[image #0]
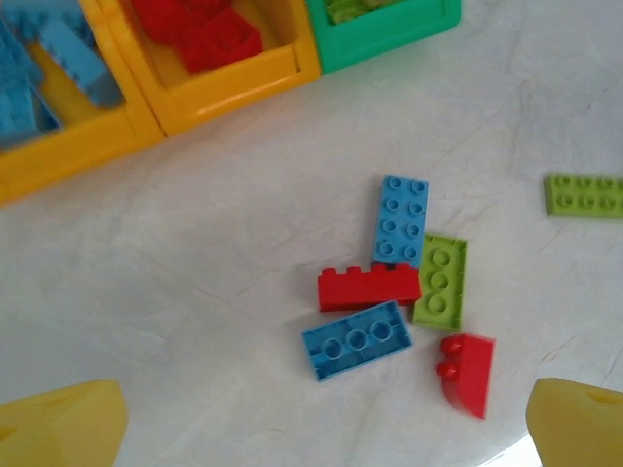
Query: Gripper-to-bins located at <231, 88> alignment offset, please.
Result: Approximately 0.064 metres to the left and 0.049 metres up.
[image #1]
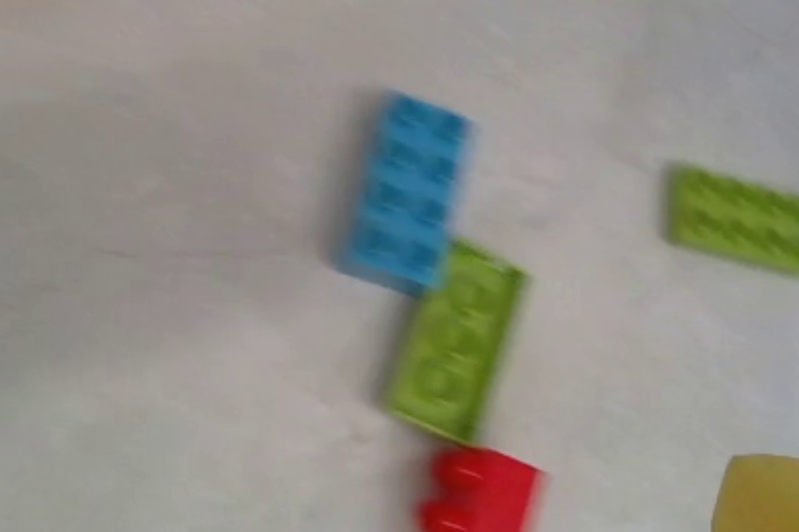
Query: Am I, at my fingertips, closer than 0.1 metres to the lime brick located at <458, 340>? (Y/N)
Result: N
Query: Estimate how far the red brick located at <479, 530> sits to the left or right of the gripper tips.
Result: Roughly 0.043 metres to the right for the red brick located at <479, 530>.
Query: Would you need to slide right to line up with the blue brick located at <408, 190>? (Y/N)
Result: Y
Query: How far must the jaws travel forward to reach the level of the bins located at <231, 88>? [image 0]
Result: About 0.232 metres, forward only.
